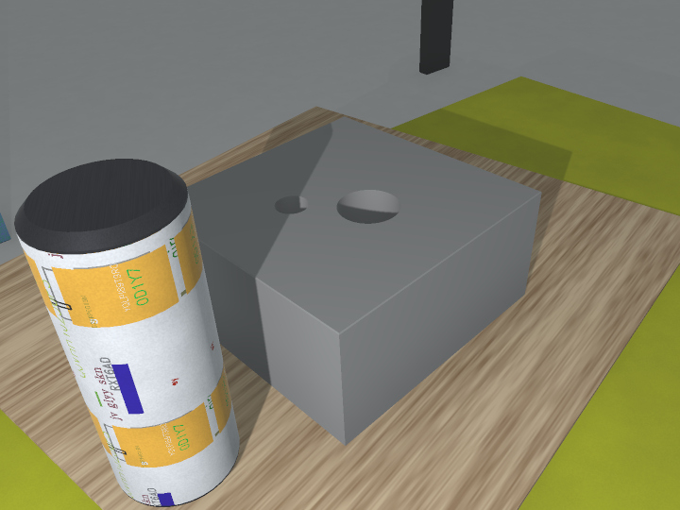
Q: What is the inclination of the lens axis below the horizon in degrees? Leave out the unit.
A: 36
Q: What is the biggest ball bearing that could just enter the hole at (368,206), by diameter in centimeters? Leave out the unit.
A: 3.2
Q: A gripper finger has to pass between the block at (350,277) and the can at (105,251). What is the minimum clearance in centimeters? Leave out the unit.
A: 2.8
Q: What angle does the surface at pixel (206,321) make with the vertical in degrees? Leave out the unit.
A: 0
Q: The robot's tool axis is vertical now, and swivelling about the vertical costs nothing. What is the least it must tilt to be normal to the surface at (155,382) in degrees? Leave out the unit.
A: 90
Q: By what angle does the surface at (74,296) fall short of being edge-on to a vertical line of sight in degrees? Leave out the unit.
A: 0
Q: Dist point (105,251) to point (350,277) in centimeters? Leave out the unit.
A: 11.3
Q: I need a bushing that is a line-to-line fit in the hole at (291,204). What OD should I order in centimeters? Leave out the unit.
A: 1.7
